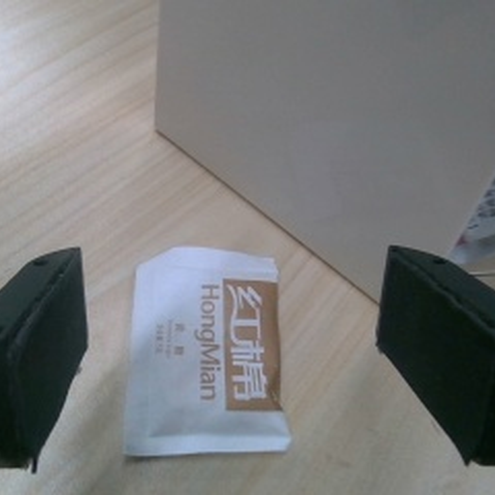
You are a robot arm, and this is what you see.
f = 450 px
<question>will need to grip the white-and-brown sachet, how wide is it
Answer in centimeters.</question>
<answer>4.9</answer>
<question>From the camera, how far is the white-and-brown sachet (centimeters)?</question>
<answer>14.3</answer>
